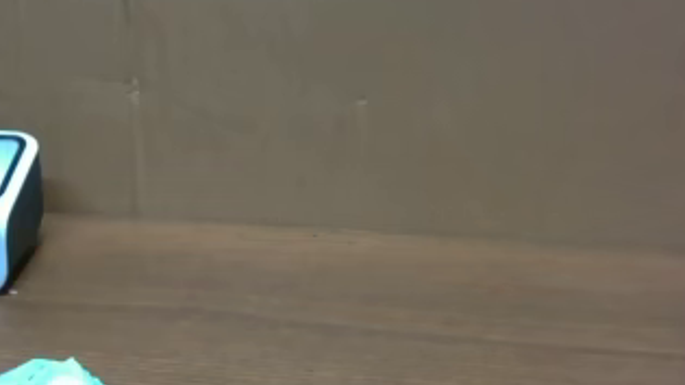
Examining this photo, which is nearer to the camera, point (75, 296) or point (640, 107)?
point (75, 296)

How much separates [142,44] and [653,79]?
1.323 feet

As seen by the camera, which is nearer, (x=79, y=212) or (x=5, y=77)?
(x=5, y=77)

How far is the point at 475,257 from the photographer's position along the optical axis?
600 millimetres

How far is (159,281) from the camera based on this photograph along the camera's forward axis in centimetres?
51.9

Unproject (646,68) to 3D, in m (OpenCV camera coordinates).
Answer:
(0.229, -0.093, 0.588)

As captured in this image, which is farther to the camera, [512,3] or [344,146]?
[344,146]

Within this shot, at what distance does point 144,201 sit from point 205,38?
0.157m

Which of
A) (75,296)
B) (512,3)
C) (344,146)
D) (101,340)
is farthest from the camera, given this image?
(344,146)

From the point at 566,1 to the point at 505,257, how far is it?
7.95 inches

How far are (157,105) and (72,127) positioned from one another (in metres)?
0.081

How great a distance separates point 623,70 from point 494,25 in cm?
10.5

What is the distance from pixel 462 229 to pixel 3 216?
0.379 meters

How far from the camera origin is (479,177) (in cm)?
61.9

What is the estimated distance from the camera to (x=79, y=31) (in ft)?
1.880

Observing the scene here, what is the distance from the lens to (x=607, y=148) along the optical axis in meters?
0.611

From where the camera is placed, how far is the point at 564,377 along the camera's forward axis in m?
0.449

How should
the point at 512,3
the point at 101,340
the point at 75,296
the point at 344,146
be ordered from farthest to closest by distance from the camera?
the point at 344,146
the point at 512,3
the point at 75,296
the point at 101,340

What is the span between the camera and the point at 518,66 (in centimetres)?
58.7

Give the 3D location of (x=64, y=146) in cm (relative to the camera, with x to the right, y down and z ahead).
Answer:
(-24.9, -4.2, 60.8)

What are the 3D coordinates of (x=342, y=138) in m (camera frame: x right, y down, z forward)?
(-0.003, -0.045, 0.607)

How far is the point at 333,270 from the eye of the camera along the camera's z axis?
558 millimetres

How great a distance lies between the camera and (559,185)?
0.621 metres
